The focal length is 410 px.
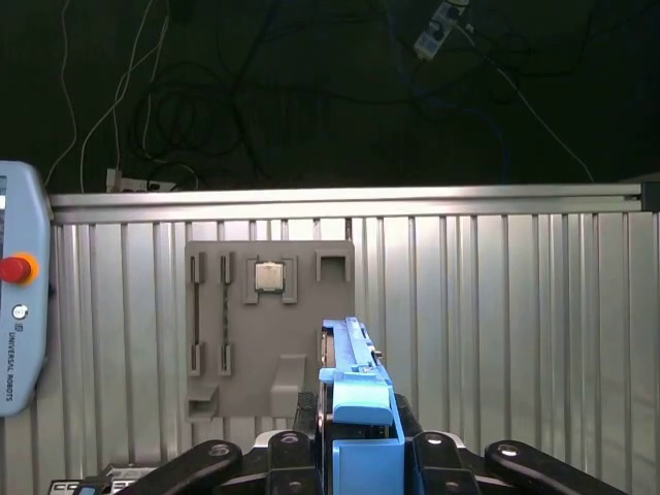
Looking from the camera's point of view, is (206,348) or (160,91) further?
(160,91)

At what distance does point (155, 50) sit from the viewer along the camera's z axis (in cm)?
133.5

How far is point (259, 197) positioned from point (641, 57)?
1.566 meters

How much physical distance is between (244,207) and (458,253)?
0.275m

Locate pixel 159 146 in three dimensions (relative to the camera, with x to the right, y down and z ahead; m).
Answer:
(-0.564, -0.350, 1.339)

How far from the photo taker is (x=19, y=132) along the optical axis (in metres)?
1.329

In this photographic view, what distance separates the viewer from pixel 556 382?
1.718 ft

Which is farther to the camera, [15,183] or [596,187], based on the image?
[596,187]

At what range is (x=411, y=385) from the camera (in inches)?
20.34

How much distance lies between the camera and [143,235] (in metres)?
0.505

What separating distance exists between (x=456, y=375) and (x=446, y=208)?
213mm

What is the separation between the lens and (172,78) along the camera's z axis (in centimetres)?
133.8

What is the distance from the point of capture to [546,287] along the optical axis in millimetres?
522

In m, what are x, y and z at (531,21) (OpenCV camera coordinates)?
(0.680, -0.782, 1.360)

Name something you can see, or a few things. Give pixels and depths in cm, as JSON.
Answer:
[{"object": "disk", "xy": [356, 392], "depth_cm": 13.0}]

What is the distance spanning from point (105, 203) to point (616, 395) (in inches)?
27.50

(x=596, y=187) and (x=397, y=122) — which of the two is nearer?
(x=596, y=187)

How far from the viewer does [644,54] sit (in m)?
1.380
